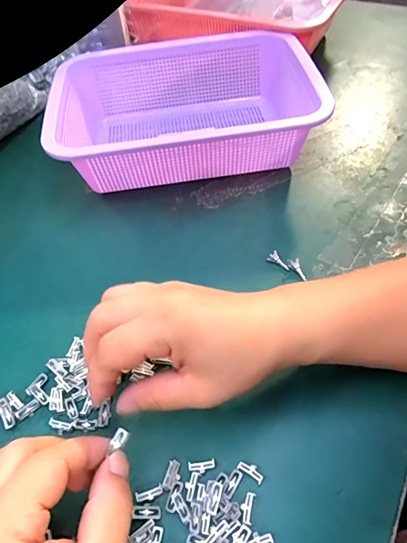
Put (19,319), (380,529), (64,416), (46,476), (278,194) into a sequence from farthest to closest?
(278,194)
(19,319)
(64,416)
(380,529)
(46,476)

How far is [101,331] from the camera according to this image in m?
0.220

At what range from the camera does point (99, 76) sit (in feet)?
1.485

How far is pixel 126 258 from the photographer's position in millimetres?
350

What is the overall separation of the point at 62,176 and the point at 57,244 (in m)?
0.093

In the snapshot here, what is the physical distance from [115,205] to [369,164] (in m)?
0.263

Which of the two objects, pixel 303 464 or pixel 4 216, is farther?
pixel 4 216

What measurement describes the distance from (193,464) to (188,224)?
20.8 centimetres

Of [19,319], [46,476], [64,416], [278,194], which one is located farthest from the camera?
[278,194]

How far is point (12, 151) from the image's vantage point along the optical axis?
0.463 metres

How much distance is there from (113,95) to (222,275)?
280 millimetres

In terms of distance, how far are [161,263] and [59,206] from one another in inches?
5.39

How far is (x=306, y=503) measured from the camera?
0.230 m

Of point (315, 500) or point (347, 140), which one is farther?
point (347, 140)

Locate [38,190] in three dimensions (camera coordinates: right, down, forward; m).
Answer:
(-0.174, -0.085, 0.413)

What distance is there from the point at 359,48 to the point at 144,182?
384 millimetres

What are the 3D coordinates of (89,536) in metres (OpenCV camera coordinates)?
(-0.050, 0.116, 0.171)

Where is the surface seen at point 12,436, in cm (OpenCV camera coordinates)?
(-12.8, 11.1, 26.4)

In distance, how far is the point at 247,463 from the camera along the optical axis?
24.3 cm

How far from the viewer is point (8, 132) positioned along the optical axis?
1.529 ft

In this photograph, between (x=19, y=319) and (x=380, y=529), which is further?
(x=19, y=319)

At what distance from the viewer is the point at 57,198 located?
1.329 ft

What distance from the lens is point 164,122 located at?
1.581ft
